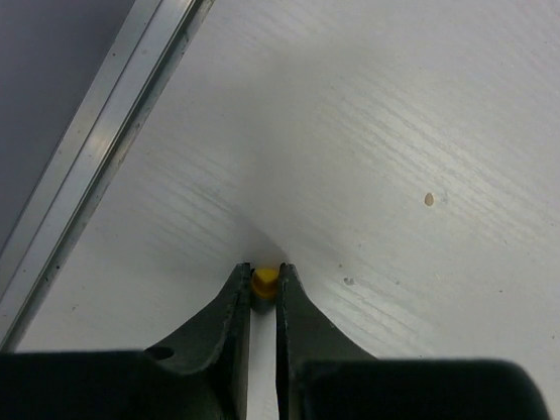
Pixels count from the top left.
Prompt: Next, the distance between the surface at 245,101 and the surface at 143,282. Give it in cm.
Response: 7.9 cm.

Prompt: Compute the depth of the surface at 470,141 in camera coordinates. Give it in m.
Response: 0.132 m.

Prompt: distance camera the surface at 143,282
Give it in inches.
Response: 6.0 in.

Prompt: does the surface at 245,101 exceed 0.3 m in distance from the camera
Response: No.

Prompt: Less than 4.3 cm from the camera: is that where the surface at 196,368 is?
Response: No.

